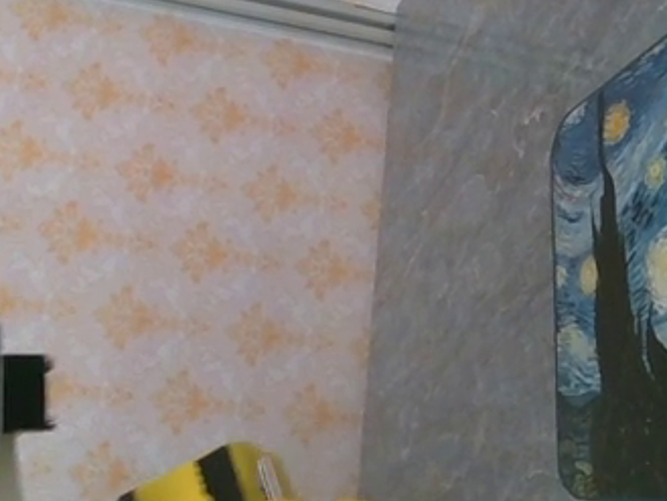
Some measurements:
Along the camera's viewing axis, pixel column 199, row 92 is 31.4 inches out.
From the camera's viewpoint, the closer of pixel column 485, row 53 and pixel column 130, row 112 is pixel column 485, row 53.
How much farther pixel column 503, row 483 is than pixel column 611, row 297 from the camera: 8.0 inches.
Pixel column 130, row 112 lies at a distance from pixel column 611, row 297 of about 24.8 inches.
The camera sees pixel column 185, row 43 at a depth of 31.6 inches.
From where the picture was taken, pixel column 376, row 331 is about 27.4 inches away.
A string stretched from pixel column 199, row 92 to pixel column 185, row 43 would measure 2.1 inches.
